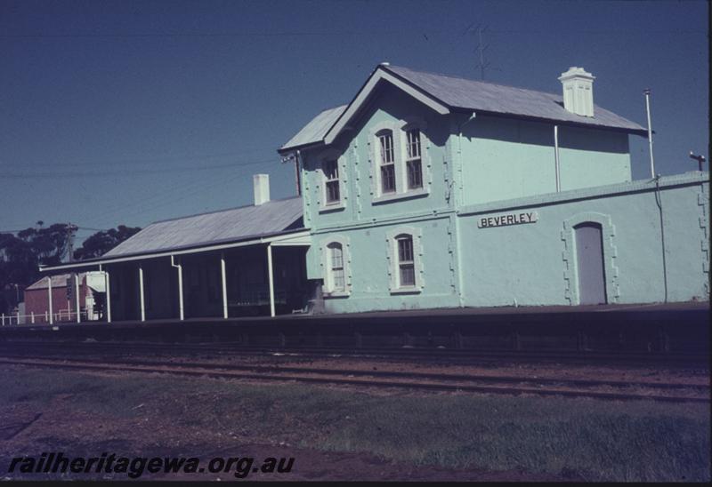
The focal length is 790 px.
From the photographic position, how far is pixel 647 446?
680 centimetres

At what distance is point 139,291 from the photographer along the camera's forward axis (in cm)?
3619

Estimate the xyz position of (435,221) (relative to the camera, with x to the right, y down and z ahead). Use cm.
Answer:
(218, -60, 2156)

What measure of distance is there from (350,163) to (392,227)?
104 inches

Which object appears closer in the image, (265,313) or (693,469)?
(693,469)

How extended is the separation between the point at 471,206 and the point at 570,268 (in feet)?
11.3

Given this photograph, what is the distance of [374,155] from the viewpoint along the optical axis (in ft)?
76.1

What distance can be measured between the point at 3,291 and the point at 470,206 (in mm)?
57878

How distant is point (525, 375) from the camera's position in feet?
41.9

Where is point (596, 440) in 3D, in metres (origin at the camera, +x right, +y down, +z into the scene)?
(2.19, 1.79, 7.16)

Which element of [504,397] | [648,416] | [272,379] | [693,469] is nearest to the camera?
[693,469]

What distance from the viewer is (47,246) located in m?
66.1

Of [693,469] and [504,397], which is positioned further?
[504,397]

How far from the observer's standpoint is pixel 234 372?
1562 centimetres

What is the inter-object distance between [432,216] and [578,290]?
16.0 feet

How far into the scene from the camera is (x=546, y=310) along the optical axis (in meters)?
17.1

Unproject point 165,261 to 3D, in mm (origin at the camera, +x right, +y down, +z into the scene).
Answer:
(-8250, 792, 34250)

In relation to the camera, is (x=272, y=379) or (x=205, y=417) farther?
(x=272, y=379)

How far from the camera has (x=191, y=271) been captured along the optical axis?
33125mm

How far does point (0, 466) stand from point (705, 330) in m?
10.4

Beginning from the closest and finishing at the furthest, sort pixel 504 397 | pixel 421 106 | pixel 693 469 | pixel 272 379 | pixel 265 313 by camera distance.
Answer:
pixel 693 469
pixel 504 397
pixel 272 379
pixel 421 106
pixel 265 313

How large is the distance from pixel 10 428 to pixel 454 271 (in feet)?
41.6

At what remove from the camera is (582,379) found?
11477 mm
